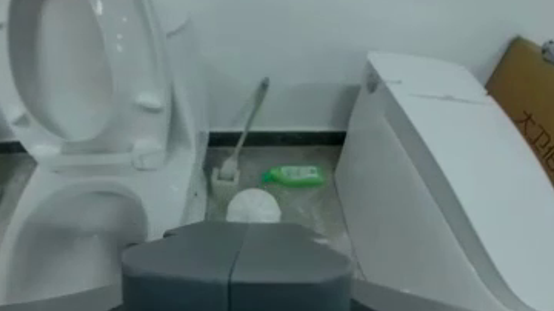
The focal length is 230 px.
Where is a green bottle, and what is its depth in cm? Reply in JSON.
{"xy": [287, 174], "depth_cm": 88.1}
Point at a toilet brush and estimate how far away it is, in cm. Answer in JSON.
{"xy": [225, 182], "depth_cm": 77.0}
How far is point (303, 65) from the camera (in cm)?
72.3
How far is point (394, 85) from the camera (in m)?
0.47
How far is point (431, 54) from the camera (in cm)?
65.4
